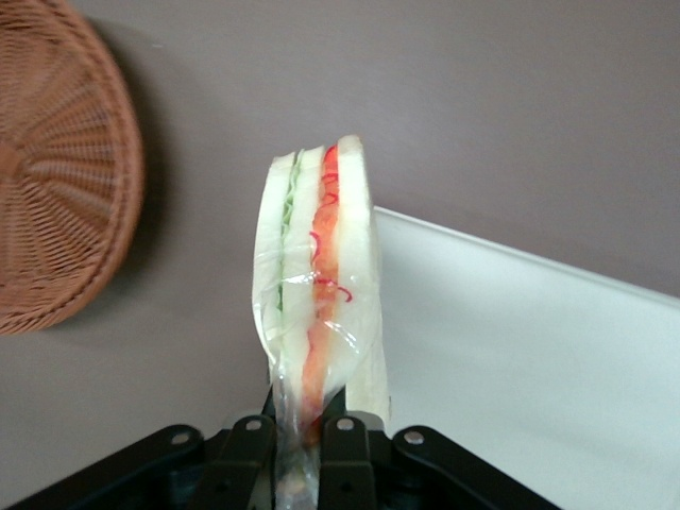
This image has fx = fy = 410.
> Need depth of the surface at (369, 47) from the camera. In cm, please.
~33.0 cm
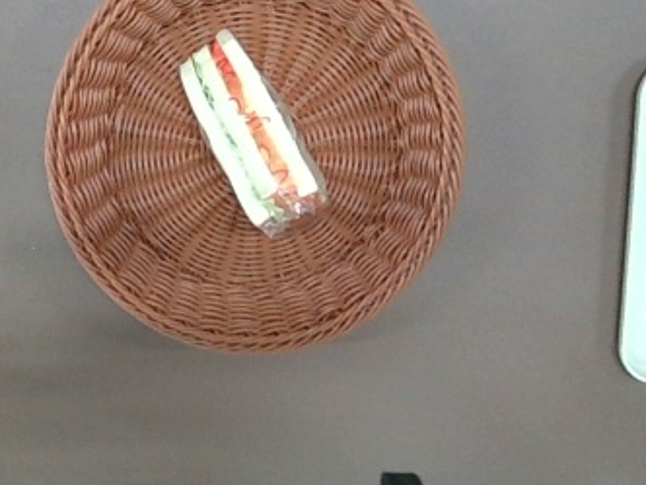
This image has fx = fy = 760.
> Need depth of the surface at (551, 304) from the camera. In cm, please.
~64.1 cm
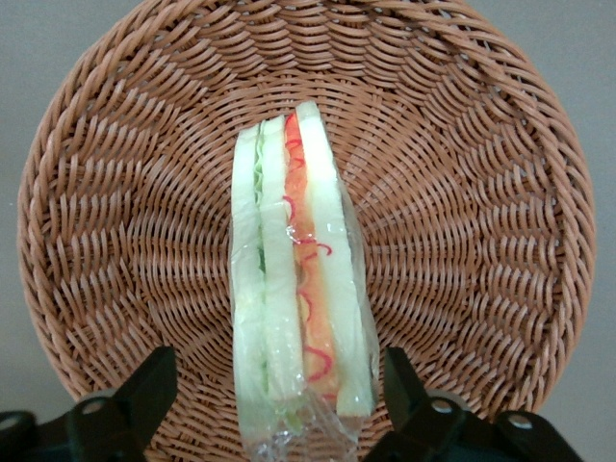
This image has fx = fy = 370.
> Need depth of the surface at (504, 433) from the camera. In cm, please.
~9.4 cm
